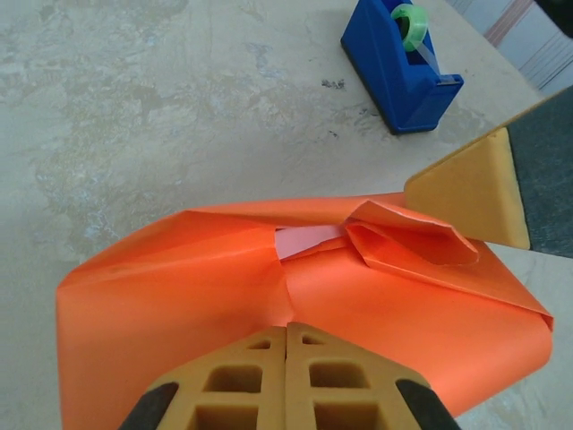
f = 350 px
The dispenser at (x=400, y=67) has a depth from the camera of 35 centimeters.
Checking the gift box at (x=309, y=240) against the surface at (x=567, y=107), the farther from the camera turns out to be the gift box at (x=309, y=240).
The straight-line distance between the dispenser at (x=400, y=67) and the gift box at (x=309, y=240) is 30 centimeters.
The z-distance from the camera to the surface at (x=295, y=243) is 12 centimeters.
Depth-wise, of the surface at (x=28, y=413) and the surface at (x=26, y=279), the nearer is the surface at (x=28, y=413).
In this photo, of the surface at (x=181, y=157) and the surface at (x=265, y=348), the more distant one is the surface at (x=181, y=157).
